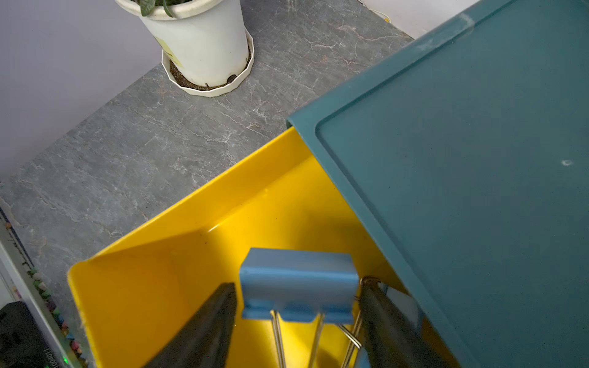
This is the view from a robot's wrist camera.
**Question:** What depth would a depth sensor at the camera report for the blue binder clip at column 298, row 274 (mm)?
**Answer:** 88 millimeters

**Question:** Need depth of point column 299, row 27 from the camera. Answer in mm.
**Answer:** 409 millimeters

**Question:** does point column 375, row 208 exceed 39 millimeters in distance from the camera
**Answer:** yes

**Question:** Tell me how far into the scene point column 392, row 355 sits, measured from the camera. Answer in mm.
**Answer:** 72 millimeters

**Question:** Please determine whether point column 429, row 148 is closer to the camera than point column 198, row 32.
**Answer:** yes

